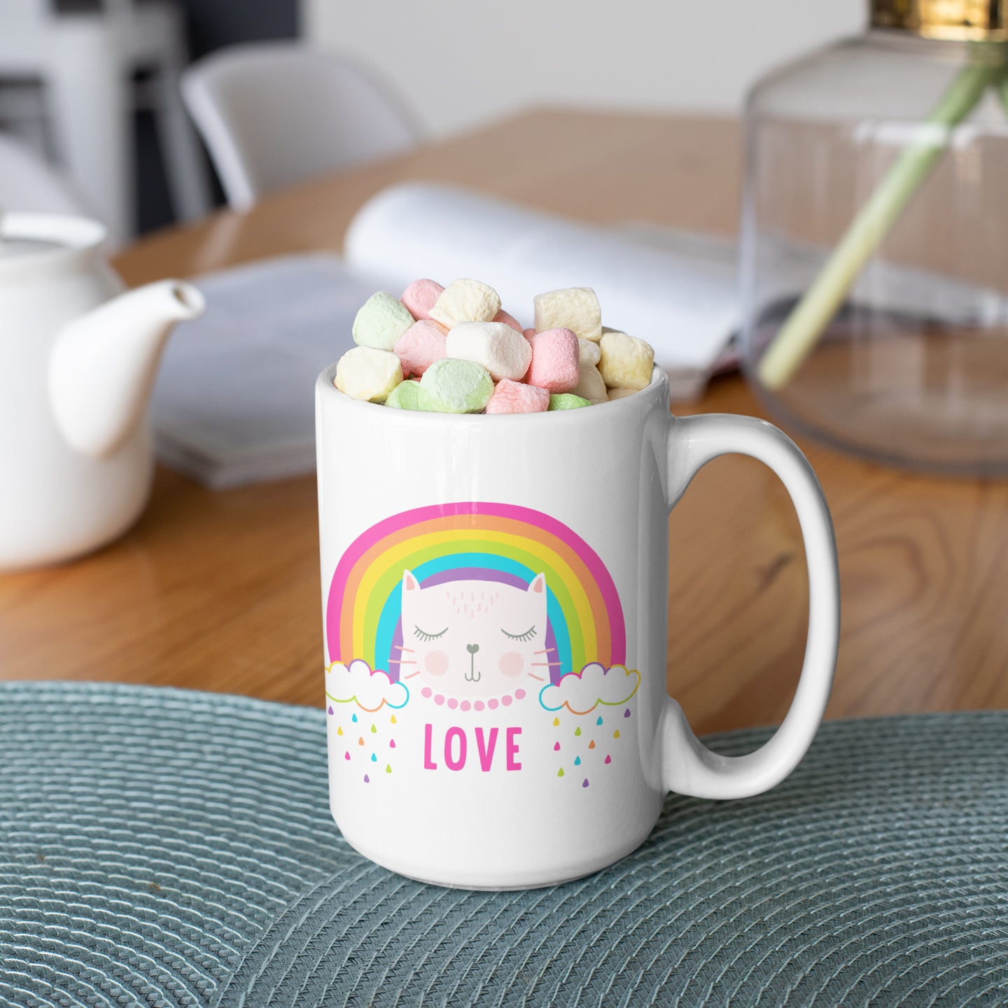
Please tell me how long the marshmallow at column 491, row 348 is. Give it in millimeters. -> roughly 22 mm
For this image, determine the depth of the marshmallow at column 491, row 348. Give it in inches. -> roughly 19.6 in
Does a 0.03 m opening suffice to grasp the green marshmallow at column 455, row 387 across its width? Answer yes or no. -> yes
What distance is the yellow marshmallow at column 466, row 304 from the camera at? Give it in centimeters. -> roughly 51.5 cm
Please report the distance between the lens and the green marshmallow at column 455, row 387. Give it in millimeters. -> roughly 494 mm
